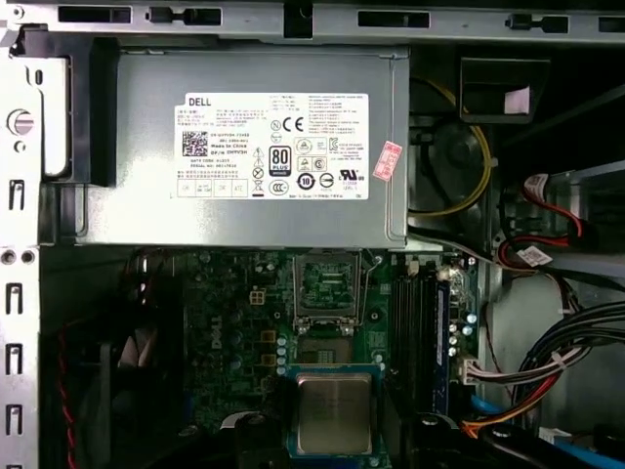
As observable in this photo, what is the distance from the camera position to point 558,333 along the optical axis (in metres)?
0.246

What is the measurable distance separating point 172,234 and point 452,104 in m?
0.166

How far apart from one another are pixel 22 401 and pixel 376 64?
18.4cm

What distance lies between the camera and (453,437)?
104mm

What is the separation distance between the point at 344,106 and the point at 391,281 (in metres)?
0.174

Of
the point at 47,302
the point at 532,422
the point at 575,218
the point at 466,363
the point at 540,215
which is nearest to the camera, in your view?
the point at 47,302

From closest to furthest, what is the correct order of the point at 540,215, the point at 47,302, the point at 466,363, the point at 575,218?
the point at 47,302 → the point at 575,218 → the point at 466,363 → the point at 540,215

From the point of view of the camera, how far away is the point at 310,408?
15.0 cm

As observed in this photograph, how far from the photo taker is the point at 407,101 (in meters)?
0.155

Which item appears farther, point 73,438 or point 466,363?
point 466,363

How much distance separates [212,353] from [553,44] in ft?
0.915

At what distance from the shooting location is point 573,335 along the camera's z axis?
0.240m

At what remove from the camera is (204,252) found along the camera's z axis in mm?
297

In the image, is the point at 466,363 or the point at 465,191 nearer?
the point at 466,363

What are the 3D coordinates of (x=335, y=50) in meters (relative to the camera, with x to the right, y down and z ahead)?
(0.009, -0.075, 0.152)

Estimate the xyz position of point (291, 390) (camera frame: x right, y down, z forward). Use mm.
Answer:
(-8, 59, 150)

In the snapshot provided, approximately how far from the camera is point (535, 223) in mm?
300

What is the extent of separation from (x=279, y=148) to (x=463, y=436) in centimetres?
11.6

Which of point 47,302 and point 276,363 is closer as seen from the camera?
point 47,302

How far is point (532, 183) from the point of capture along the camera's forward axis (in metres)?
0.240

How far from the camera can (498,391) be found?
0.299 meters

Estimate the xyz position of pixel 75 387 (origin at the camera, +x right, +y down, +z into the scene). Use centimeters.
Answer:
(-9.5, 5.9, 15.3)
